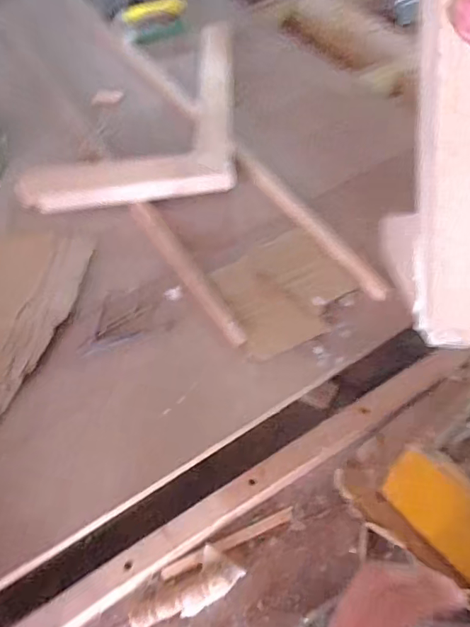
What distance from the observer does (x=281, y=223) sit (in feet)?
2.179

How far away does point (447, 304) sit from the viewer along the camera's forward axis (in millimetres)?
199

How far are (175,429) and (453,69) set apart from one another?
0.414 metres

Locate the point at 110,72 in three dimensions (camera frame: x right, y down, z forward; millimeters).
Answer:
(-240, -466, 920)

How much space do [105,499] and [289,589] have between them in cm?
24.5

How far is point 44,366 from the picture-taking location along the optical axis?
54.4 centimetres

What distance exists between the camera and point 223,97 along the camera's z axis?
0.796 meters

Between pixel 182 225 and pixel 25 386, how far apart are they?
11.63 inches

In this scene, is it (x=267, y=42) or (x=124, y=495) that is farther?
(x=267, y=42)

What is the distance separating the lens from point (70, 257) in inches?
25.36

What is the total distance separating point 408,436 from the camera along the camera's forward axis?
592 millimetres

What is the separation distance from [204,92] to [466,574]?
0.765 meters

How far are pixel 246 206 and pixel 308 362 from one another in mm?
266

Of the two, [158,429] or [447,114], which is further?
[158,429]

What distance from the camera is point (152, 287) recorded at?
1.984 ft

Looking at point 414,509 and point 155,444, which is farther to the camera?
point 414,509

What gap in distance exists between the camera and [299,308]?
587mm

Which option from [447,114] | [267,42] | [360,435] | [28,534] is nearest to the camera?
[447,114]

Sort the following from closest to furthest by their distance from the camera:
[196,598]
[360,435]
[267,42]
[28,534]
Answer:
[28,534], [196,598], [360,435], [267,42]

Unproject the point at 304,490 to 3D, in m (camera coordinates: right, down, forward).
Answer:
(0.088, 0.225, 0.604)

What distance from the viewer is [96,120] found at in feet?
2.706

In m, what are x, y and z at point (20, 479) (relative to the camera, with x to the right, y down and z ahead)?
(-0.217, 0.168, 0.481)

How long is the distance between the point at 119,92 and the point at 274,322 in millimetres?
580
